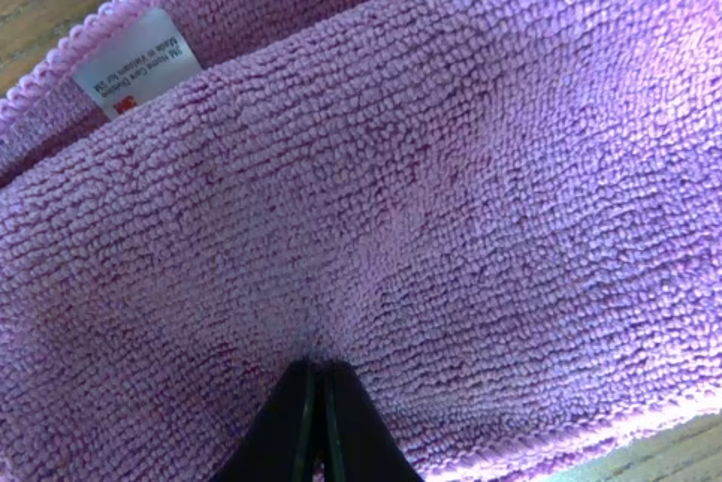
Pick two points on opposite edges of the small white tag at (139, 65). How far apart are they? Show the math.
Real size ≈ 2.0 cm
Endpoints: (92, 98), (182, 36)
Apparent size = √((182 - 92)² + (98 - 36)²) = 109 px
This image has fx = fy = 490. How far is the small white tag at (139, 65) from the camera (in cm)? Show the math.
Depth = focal length · real size / apparent size = 490 · 2.0 / 109 = 9.0 cm
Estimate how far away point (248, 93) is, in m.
0.08
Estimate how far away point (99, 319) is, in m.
0.09
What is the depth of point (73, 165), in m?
0.08
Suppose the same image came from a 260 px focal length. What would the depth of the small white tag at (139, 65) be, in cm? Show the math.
Depth = focal length · real size / apparent size = 260 · 2.0 / 109 = 4.8 cm
